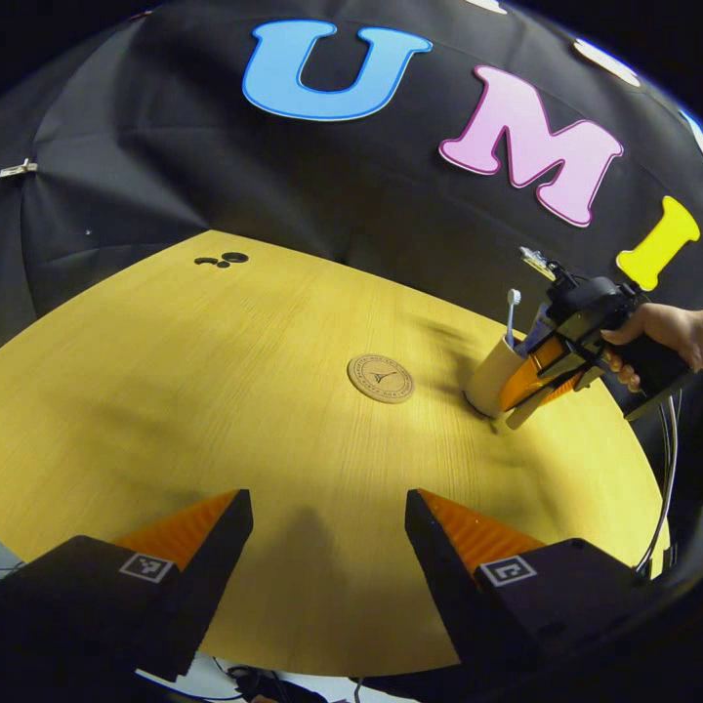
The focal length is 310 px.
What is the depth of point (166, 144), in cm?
42.1
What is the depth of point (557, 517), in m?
0.262
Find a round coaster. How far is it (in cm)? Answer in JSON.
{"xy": [379, 374], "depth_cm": 39.1}
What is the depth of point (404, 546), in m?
0.215
